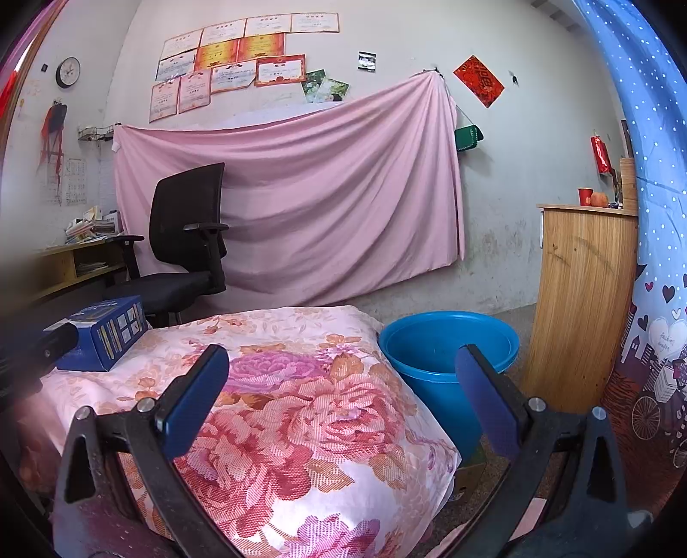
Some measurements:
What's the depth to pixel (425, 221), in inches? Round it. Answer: ~51 in
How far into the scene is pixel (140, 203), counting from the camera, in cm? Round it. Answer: ~106 cm
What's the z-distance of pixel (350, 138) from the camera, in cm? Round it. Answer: ~120 cm
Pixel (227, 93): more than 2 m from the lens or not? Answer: Nope
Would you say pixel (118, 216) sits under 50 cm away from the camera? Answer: Nope
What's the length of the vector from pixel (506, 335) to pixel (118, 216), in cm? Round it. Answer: ~169 cm
